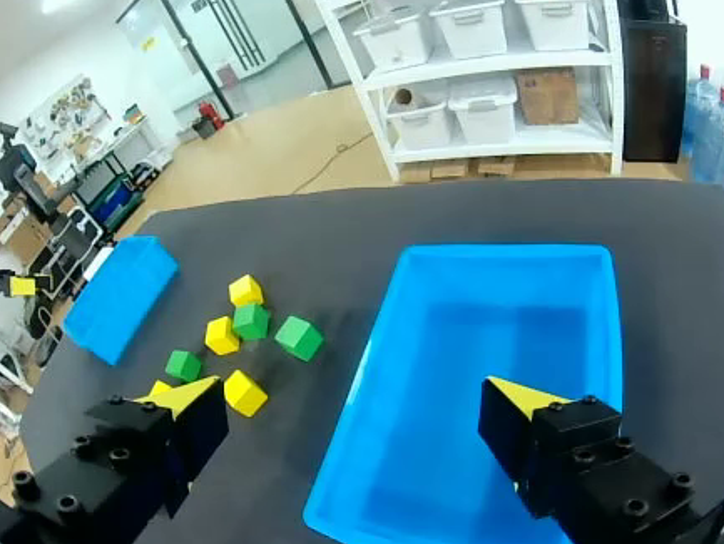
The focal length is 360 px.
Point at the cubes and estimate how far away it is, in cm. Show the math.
Pixel: (296, 340)
Opposite edges: (280, 325), (318, 350)
Apparent span = √((318 − 280)² + (350 − 325)²) = 45 px
True span ≈ 4.5 cm
Depth = focal length × true span ÷ apparent span = 360 × 4.5 ÷ 45 = 36.0 cm
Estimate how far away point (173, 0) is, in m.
2.726
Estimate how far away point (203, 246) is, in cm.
58.9
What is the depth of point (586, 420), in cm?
6.9
